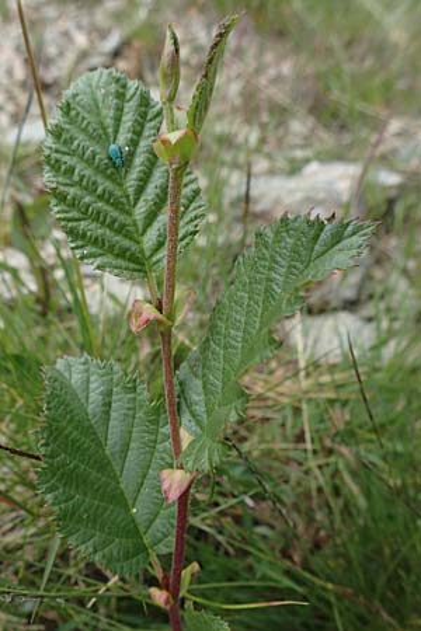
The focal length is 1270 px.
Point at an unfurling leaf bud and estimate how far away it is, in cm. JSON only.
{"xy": [209, 76], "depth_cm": 24.4}
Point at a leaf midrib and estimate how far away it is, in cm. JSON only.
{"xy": [103, 449], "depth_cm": 30.0}
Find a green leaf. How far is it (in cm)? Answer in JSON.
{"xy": [254, 321], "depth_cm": 27.0}
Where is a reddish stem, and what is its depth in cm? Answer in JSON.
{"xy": [170, 391], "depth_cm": 27.6}
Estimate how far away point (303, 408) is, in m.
0.45
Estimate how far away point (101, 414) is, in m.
0.30
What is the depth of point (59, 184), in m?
0.29
